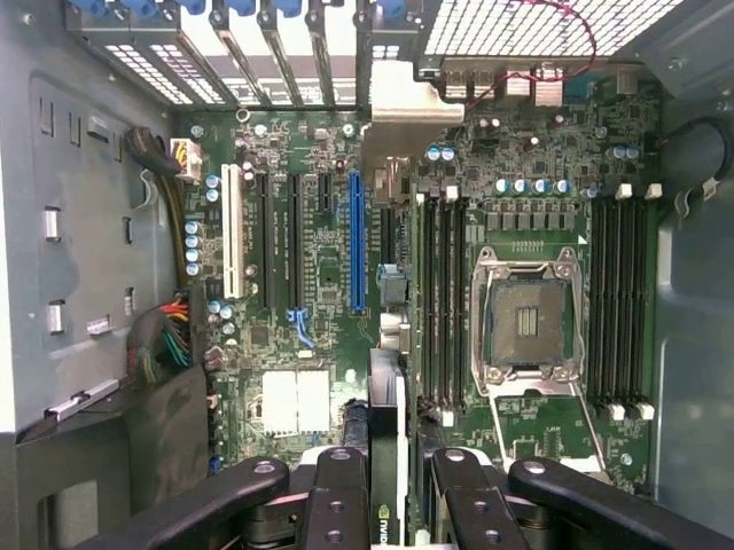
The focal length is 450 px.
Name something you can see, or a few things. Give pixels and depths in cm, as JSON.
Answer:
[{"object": "gpu", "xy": [387, 395], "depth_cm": 13.5}, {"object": "open CPU socket", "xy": [525, 320], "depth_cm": 30.8}]

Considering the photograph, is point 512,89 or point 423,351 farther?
point 423,351

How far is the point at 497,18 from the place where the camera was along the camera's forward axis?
221 millimetres

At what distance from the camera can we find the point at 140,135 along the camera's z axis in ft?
0.776

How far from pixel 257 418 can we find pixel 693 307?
29.1 centimetres

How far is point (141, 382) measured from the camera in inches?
9.25

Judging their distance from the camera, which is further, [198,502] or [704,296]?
[704,296]

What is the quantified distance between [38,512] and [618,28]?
33.8 cm

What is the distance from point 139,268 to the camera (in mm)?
256

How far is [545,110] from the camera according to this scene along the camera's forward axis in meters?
0.291

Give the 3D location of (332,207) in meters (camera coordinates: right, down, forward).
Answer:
(-0.022, -0.048, 0.299)

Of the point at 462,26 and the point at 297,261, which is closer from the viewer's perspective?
the point at 462,26

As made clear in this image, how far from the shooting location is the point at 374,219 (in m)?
0.302

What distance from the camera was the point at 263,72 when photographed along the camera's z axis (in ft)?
0.788

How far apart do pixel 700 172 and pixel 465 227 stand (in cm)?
14.4

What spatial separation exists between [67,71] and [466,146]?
224 millimetres

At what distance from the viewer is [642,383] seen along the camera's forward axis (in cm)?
31.2

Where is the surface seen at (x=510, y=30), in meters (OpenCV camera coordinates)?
(0.075, -0.130, 0.233)
